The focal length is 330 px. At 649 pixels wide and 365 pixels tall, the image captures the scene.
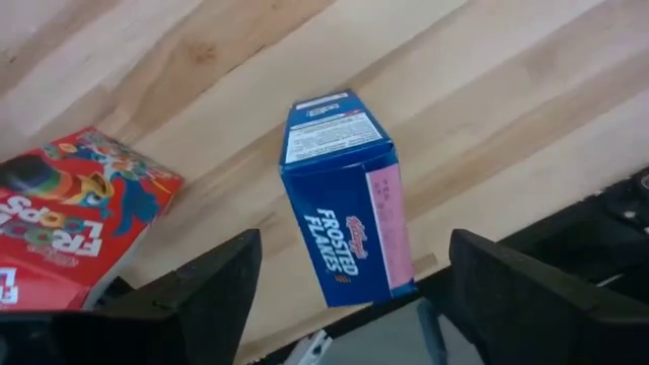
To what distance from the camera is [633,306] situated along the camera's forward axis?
0.060m

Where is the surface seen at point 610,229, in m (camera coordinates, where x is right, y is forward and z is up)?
(0.236, 0.270, -0.037)

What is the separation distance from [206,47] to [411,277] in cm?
18.0

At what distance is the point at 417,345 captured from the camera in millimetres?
340

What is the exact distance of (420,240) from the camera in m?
0.280

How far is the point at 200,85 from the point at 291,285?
18.2cm

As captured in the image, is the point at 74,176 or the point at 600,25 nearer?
the point at 74,176

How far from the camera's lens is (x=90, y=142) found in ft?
0.689

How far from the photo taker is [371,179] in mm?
117

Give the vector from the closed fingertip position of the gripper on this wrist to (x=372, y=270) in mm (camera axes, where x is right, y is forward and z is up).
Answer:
(8, 24, -15)

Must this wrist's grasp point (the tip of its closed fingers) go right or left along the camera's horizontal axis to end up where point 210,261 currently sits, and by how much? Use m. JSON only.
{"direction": "left", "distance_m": 0.039}

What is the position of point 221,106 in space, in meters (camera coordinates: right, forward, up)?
(-0.072, 0.222, 0.053)

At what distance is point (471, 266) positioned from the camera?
9.3 centimetres

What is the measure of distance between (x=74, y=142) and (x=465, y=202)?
10.98 inches

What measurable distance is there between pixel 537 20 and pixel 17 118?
1.139 ft

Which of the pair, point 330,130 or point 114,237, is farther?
point 114,237

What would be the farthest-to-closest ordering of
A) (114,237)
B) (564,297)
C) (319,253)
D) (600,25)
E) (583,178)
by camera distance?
1. (583,178)
2. (600,25)
3. (114,237)
4. (319,253)
5. (564,297)

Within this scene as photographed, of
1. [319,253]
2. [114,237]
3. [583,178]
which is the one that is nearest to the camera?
[319,253]

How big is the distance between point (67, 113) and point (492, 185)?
1.021 ft

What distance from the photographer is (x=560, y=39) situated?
21.3 cm

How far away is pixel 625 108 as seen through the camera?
0.775 ft

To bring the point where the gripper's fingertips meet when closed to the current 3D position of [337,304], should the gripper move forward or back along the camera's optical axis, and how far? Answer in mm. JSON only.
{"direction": "forward", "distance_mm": 34}

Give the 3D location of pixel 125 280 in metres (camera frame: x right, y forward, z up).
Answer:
(-0.175, 0.282, -0.082)

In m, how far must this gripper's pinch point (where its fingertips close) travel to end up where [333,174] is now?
0.025

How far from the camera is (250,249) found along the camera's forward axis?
0.094m

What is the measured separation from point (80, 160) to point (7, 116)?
0.079m
